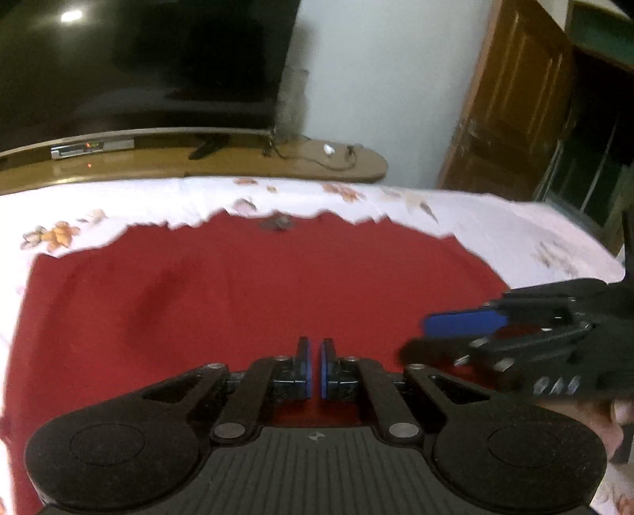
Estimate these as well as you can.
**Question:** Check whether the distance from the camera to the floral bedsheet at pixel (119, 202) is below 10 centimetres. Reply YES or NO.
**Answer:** NO

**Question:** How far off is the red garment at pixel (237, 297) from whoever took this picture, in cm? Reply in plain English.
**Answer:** Measured from the camera, the red garment at pixel (237, 297) is 19.5 centimetres away.

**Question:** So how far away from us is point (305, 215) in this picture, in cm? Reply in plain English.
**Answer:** The distance between the lens and point (305, 215) is 33.4 centimetres.

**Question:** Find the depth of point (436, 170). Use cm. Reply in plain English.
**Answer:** Point (436, 170) lies at roughly 143.5 centimetres from the camera.

